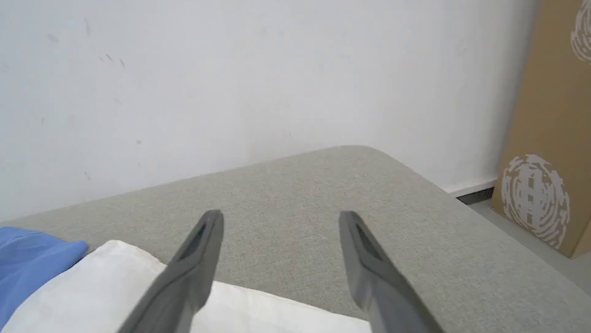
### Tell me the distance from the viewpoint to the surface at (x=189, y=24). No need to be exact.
The image puts the surface at (x=189, y=24) at a depth of 54 centimeters.

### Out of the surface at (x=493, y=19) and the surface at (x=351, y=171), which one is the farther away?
In this photo, of the surface at (x=493, y=19) and the surface at (x=351, y=171), the more distant one is the surface at (x=493, y=19).

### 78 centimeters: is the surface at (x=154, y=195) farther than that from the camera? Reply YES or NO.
NO.

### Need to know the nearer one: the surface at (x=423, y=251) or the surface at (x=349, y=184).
In the comparison between the surface at (x=423, y=251) and the surface at (x=349, y=184), the closer to the camera is the surface at (x=423, y=251).

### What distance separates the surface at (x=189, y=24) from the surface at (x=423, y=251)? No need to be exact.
The segment joining the surface at (x=189, y=24) and the surface at (x=423, y=251) has a length of 52 centimeters.

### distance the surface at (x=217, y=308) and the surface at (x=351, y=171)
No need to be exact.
The actual distance between the surface at (x=217, y=308) and the surface at (x=351, y=171) is close to 29 centimeters.

